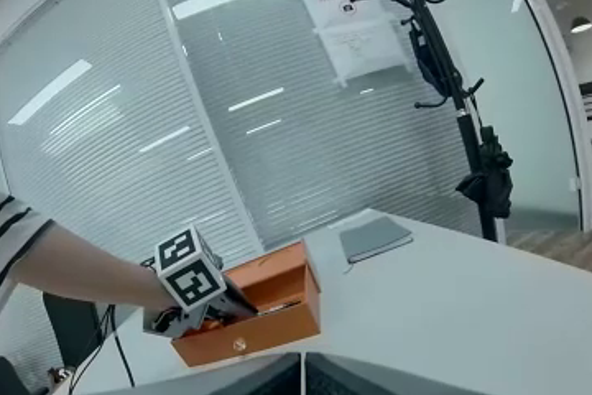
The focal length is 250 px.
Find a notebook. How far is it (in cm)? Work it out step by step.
Position in the image: (360, 242)
Edge pixels: (344, 248), (403, 227)
Span in pixels = √((403 - 344)² + (248 - 227)²) = 63 px
Physical span ≈ 14.9 cm
Distance from the camera = focal length × physical span / span in pixels = 250 × 14.9 / 63 = 59.1 cm
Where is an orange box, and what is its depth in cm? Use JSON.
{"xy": [282, 277], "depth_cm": 45.5}
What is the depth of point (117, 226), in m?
0.89
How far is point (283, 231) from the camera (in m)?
0.97
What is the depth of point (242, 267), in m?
0.57
